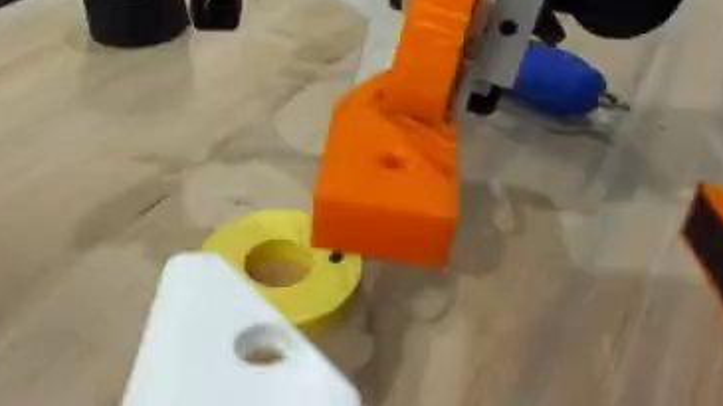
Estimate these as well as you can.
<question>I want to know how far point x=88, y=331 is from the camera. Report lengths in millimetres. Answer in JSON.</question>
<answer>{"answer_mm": 367}</answer>
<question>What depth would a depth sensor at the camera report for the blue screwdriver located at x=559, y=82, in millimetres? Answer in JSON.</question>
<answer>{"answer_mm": 515}</answer>
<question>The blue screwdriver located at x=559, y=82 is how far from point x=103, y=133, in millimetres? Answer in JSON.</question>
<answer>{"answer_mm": 325}</answer>
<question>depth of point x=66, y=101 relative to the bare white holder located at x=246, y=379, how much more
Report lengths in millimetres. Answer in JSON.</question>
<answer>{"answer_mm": 404}</answer>
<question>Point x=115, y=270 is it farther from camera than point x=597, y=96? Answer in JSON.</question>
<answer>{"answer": false}</answer>
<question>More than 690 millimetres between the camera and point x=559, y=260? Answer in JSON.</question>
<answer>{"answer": false}</answer>
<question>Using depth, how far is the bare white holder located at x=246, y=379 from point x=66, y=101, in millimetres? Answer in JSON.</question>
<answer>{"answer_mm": 464}</answer>
